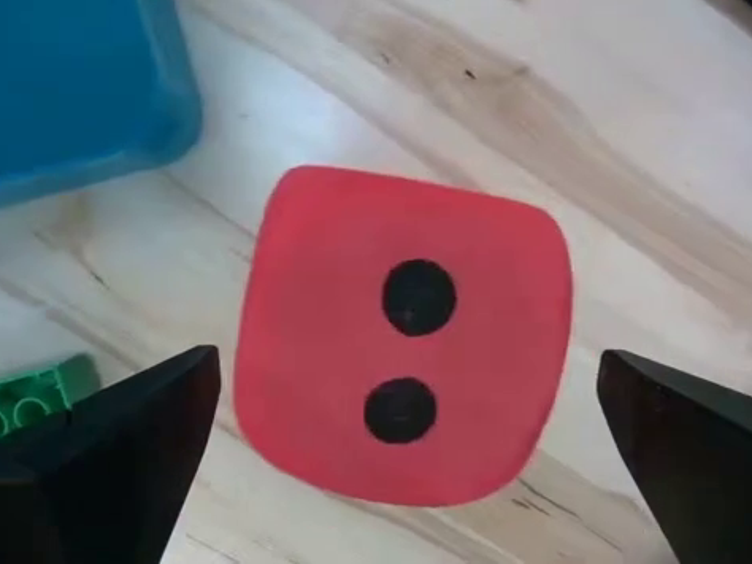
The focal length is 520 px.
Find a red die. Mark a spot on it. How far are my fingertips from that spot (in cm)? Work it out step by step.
Where the fingertips would meet: at (414, 370), depth ≈ 10.9 cm
Red die: at (402, 336), depth ≈ 12.3 cm
Ahead = object depth − fingertip depth = 12.3 − 10.9 = 1.4 cm
Right of the fingertips ≈ -0.2 cm
Down from the fingertips ≈ -0.6 cm
Distance = √(ahead² + right² + down²) = √(1.4² + (-0.2)² + (-0.6)²) = 1.5 cm
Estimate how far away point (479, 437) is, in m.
0.125
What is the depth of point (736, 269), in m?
0.202
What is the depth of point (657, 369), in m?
0.094
